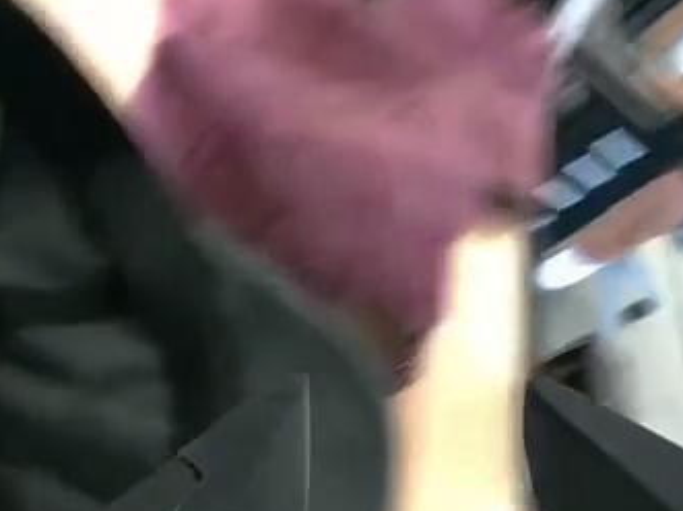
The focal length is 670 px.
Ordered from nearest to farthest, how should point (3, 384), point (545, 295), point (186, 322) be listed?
point (3, 384)
point (186, 322)
point (545, 295)

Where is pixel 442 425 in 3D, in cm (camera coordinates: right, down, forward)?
(4.9, 8.3, 32.0)

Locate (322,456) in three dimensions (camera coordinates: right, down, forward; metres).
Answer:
(-0.007, 0.078, 0.256)

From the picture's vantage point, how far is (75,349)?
240 mm

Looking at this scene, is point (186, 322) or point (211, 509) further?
point (186, 322)

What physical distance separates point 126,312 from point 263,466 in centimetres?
20.2

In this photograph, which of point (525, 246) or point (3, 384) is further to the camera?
point (525, 246)

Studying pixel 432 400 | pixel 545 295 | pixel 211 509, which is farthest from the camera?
pixel 545 295

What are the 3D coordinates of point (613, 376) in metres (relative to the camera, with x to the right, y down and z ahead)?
(0.136, 0.060, 0.326)

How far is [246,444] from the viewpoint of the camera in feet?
0.254

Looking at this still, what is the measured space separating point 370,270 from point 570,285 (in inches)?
8.29

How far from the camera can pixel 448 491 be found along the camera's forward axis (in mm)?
302

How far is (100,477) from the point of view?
0.727 feet

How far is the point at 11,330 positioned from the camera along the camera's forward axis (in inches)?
9.12

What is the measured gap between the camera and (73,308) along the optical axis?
248 mm

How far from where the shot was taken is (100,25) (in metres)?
0.327

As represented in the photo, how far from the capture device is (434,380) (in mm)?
332

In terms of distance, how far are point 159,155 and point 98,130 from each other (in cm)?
2.9

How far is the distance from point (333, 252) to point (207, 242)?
0.179ft

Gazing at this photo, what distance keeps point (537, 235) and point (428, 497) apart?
0.224 m

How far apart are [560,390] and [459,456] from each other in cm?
23.2

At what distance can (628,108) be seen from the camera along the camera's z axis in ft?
2.146
